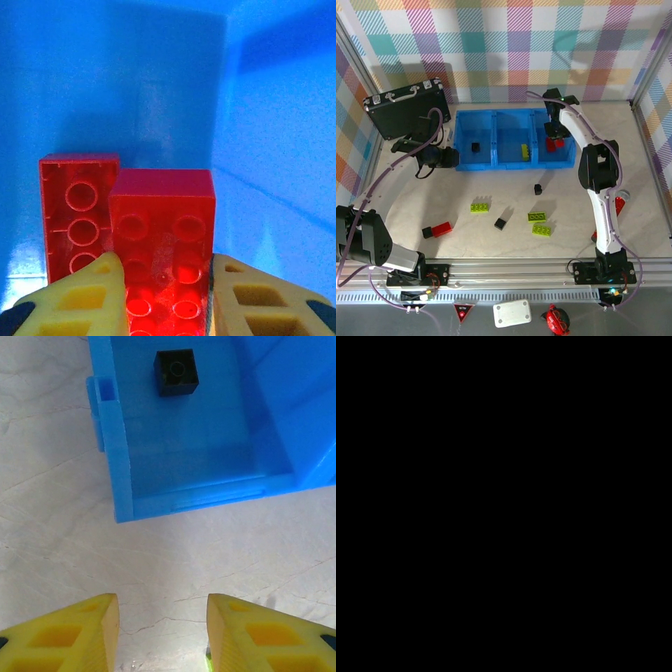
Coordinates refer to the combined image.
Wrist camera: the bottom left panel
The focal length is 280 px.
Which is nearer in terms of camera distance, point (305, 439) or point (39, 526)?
point (305, 439)

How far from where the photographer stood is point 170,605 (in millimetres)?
245

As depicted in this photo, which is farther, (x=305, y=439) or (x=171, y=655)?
(x=171, y=655)

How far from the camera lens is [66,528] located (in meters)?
0.23

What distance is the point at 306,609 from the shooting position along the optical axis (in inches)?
10.77

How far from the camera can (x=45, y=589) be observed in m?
0.22

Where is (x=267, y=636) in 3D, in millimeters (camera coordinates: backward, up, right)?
(-72, -35, 26)

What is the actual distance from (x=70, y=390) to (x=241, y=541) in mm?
207

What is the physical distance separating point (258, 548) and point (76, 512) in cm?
17.2

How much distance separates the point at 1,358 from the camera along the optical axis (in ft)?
0.74

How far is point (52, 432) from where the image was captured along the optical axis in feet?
0.76

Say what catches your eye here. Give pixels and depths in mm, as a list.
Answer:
- black cube (176, 372): 236 mm
- container (123, 476): 149 mm

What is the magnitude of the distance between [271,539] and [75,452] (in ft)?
0.66

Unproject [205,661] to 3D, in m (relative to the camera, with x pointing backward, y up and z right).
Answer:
(-0.249, -0.143, 0.034)

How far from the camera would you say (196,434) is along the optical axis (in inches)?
10.10

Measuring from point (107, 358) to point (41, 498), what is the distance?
13.8 centimetres

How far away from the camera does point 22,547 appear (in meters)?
0.22

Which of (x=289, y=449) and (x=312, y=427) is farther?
(x=289, y=449)
